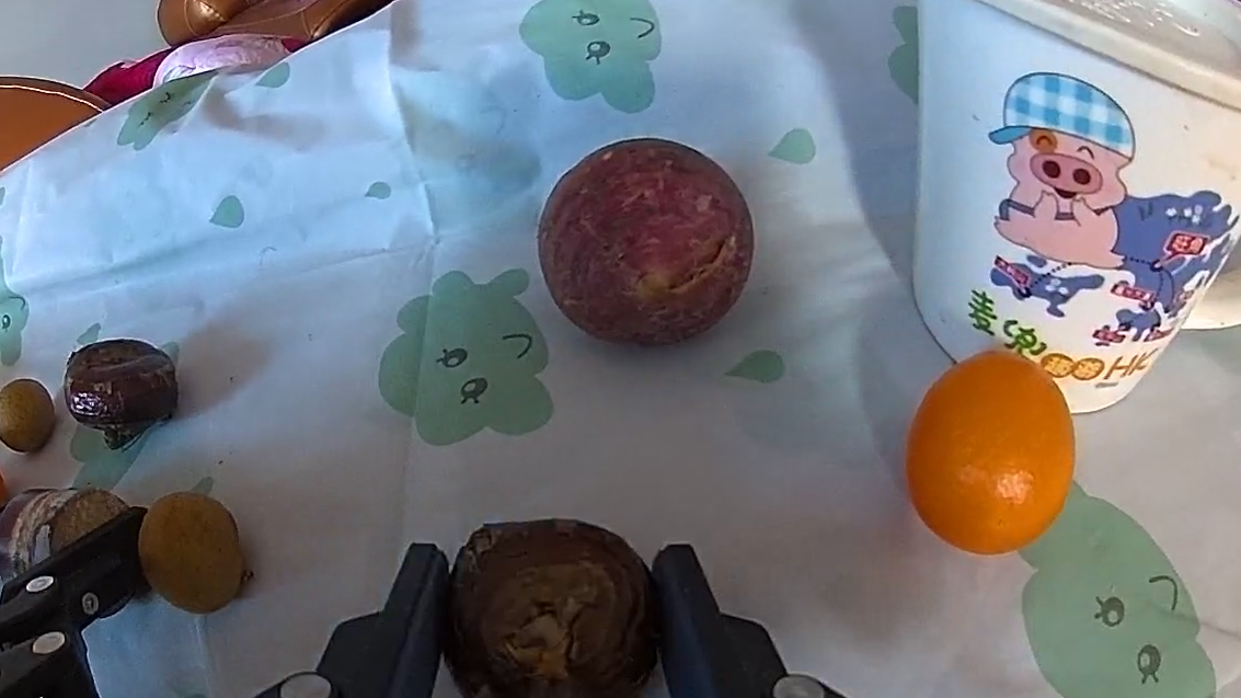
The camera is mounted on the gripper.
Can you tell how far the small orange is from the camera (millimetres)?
101 mm.
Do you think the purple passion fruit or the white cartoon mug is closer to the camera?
The white cartoon mug.
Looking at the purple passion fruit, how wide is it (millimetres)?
50 mm.
